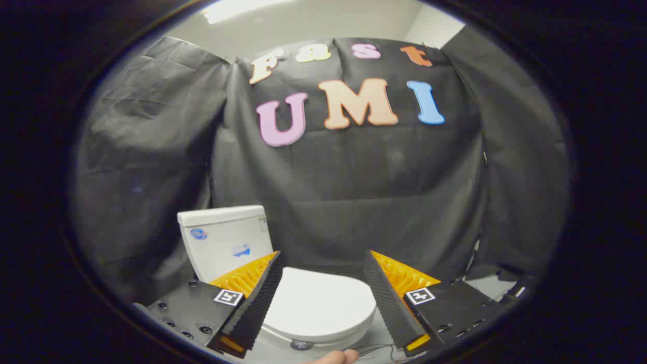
the point at [346, 178] camera distance (mm) = 756
Distance (the point at [310, 175], the point at [278, 149]) (mm) = 227
distance camera to the point at [260, 90] (mm) = 829
the point at [260, 90] to the point at [337, 275] straight line (mm) = 1251
the point at [264, 78] depth estimate (mm) = 815
the point at [334, 262] distance from viewpoint (mm) = 731
